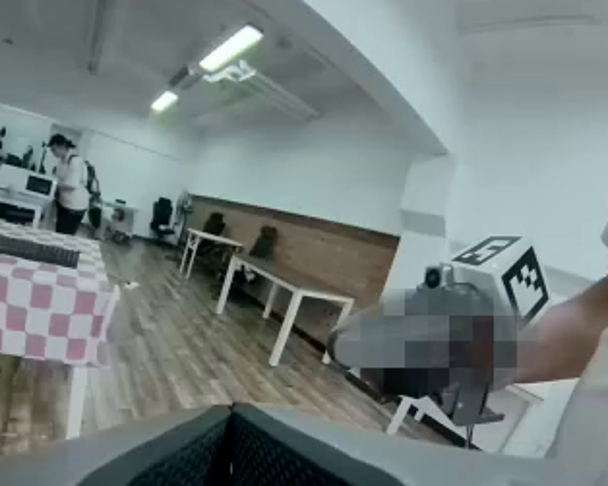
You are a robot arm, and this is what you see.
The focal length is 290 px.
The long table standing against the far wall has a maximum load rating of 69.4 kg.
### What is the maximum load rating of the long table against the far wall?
The maximum load rating of the long table is 69.4 kg.

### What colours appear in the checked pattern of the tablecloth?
The checked tablecloth is pink and white.

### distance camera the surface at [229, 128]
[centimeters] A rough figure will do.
579 cm

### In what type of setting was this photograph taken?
An indoor room resembling a workspace.

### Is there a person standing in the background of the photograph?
Yes, a person is standing in the background on the left.

